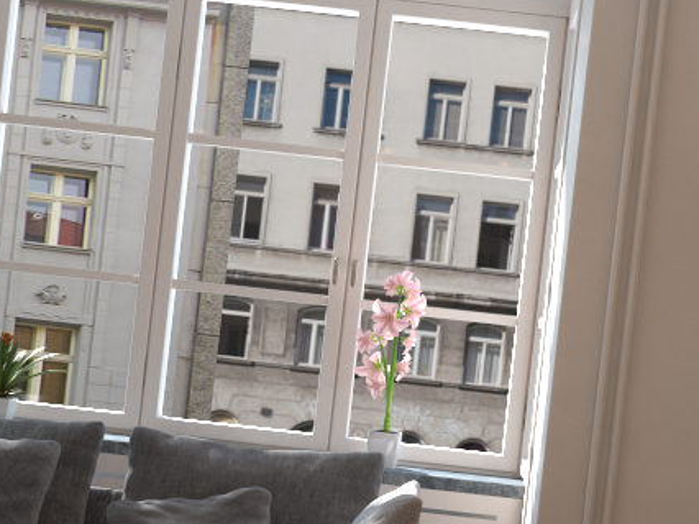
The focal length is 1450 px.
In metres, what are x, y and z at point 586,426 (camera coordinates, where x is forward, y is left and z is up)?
(4.22, -0.70, -0.48)

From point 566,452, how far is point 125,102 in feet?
192

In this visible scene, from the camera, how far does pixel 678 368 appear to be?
4.22 meters

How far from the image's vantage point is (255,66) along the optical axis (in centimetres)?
6178

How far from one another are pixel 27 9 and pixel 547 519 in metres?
60.8

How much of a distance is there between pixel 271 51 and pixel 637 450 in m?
58.4

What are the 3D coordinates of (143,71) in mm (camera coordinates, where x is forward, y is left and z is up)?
(61449, 8516, 7854)

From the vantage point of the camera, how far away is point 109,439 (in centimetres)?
497

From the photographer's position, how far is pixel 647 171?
13.9 ft

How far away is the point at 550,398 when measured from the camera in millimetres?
4241

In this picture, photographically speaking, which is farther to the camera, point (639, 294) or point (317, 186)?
point (317, 186)

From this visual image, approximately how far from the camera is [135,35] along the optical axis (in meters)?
61.6

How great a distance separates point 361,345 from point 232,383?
2195 inches

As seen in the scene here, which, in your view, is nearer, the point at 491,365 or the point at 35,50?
the point at 491,365

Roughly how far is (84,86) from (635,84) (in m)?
59.1

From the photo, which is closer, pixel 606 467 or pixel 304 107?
pixel 606 467

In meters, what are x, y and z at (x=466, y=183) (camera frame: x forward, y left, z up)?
(59.38, -4.81, 3.19)

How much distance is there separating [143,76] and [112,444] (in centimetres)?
5762

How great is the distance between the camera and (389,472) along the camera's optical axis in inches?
192

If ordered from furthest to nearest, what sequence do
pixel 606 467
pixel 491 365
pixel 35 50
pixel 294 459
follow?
pixel 35 50 → pixel 491 365 → pixel 294 459 → pixel 606 467

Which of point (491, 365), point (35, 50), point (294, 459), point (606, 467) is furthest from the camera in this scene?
point (35, 50)

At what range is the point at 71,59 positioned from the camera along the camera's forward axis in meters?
61.9

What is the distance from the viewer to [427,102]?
6009 centimetres
